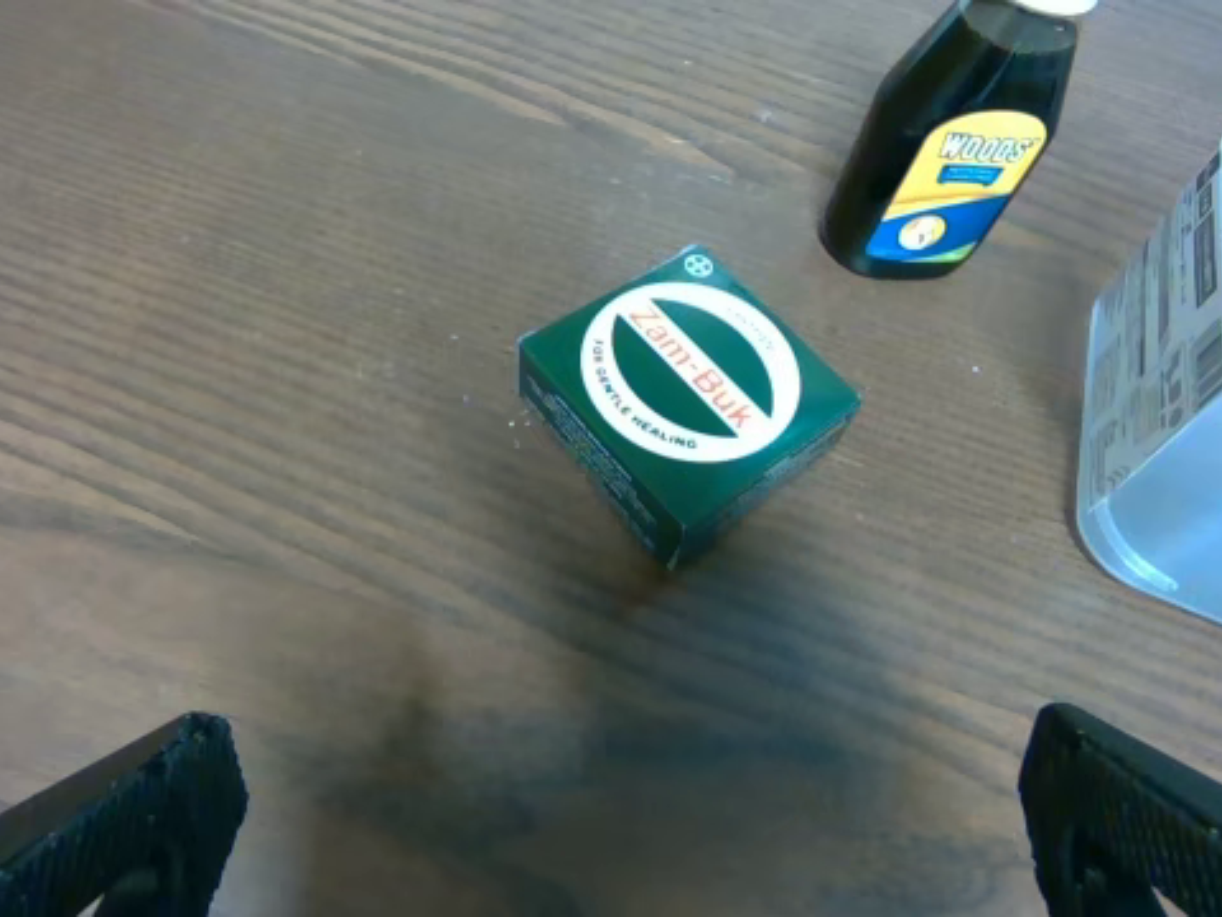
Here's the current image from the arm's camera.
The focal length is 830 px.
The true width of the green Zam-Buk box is 2.5 in.
